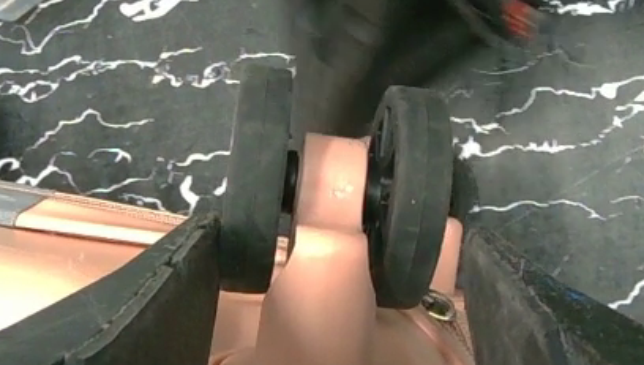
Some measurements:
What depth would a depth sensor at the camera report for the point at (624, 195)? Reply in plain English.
Roughly 30.6 cm from the viewpoint.
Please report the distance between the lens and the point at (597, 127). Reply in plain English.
Roughly 31.1 cm from the viewpoint.
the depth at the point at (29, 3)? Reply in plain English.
40.7 cm.
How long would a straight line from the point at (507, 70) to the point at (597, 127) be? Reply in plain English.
Around 5.0 cm, point to point.
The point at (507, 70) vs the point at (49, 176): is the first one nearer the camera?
yes
